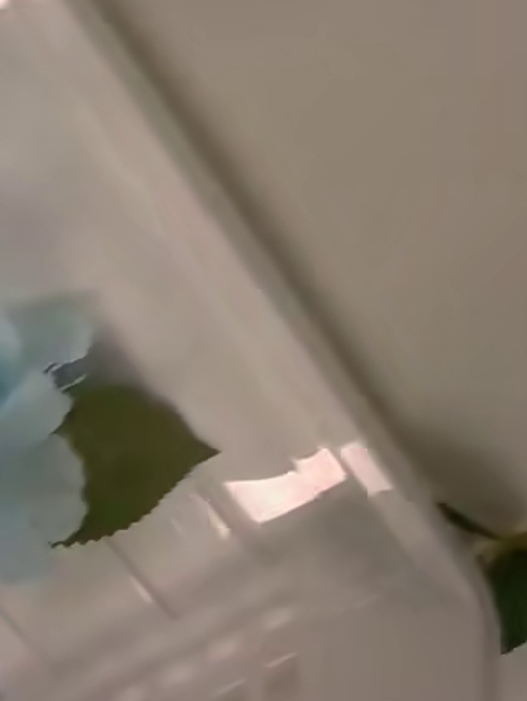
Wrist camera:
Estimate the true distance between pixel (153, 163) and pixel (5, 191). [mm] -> 56 millimeters
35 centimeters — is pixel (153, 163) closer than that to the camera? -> yes
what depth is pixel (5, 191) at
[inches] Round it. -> 9 inches
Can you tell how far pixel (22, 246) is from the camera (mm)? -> 243 millimeters
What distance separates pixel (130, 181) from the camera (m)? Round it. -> 0.23 meters
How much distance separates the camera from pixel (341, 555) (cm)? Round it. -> 28 centimeters
